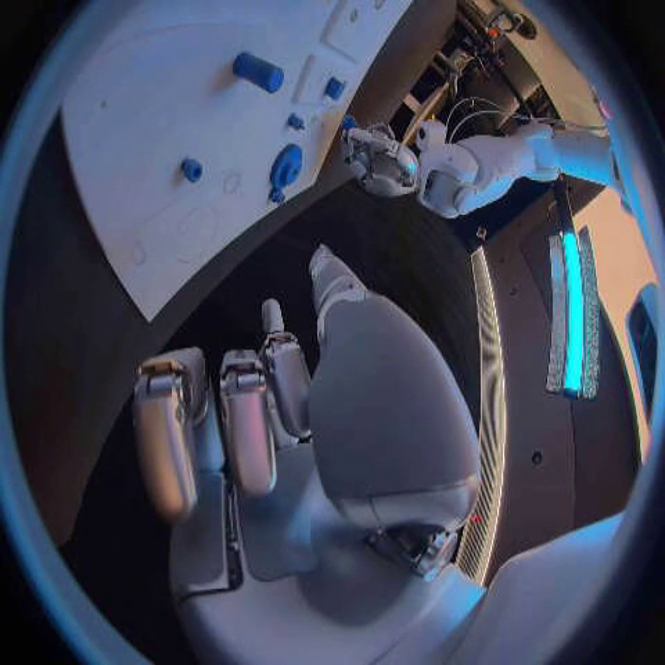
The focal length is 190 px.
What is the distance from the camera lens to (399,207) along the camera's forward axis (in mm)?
1369

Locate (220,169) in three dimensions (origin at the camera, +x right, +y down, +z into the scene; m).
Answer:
(-0.108, -0.132, 0.144)

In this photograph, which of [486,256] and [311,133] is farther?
[486,256]

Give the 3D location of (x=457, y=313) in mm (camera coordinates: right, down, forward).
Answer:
(1065, -122, 1307)

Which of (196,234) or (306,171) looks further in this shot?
(306,171)

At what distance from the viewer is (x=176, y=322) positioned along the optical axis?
9.44 inches

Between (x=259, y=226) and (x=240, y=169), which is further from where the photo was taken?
(x=259, y=226)

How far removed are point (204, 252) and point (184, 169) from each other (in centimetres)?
12.1

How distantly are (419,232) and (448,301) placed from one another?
52.9cm

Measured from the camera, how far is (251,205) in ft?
0.780

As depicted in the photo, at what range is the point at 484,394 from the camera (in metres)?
1.144

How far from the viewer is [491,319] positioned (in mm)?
1383

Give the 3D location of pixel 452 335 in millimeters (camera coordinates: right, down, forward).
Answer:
(905, 21, 1179)

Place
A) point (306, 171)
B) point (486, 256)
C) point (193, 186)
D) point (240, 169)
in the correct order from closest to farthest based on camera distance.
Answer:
point (193, 186)
point (240, 169)
point (306, 171)
point (486, 256)

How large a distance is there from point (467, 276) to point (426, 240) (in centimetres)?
74.5

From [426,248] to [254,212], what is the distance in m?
1.490

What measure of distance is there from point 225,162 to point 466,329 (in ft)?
5.673

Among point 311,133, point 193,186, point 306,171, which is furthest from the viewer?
point 306,171

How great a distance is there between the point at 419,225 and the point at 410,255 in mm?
459

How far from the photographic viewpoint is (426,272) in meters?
1.239

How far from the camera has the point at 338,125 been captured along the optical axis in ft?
0.893

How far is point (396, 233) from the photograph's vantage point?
1.211m

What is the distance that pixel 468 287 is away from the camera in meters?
1.594
